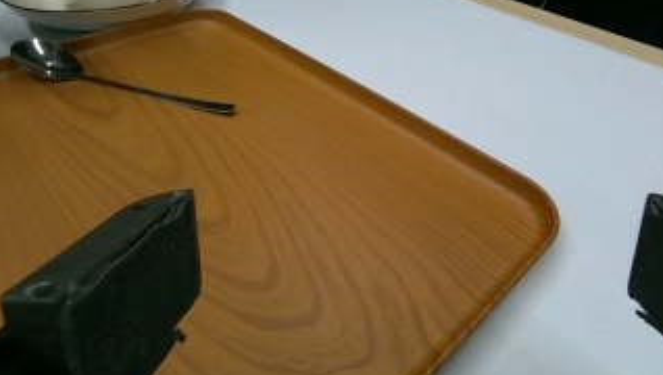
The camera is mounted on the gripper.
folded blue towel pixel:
No folded blue towel in this image
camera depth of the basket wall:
Can't see any basket wall
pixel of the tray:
(240, 234)
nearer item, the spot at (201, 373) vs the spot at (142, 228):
The spot at (142, 228)
